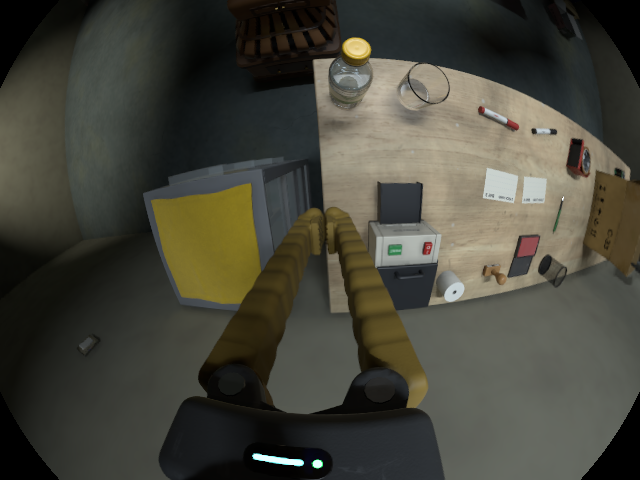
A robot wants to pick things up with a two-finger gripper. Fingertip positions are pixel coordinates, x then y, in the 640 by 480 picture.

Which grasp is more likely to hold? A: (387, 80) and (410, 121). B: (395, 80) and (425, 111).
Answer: B

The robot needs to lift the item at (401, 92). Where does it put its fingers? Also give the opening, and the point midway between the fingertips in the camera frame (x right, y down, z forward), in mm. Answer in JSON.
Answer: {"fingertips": [[395, 77], [424, 112]], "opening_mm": 81, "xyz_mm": [160, -256, 293]}

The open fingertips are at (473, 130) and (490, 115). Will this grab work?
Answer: No

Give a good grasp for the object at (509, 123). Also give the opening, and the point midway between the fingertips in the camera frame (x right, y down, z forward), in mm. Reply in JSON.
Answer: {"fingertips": [[495, 108], [500, 129]], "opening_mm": 54, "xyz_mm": [427, -290, 325]}

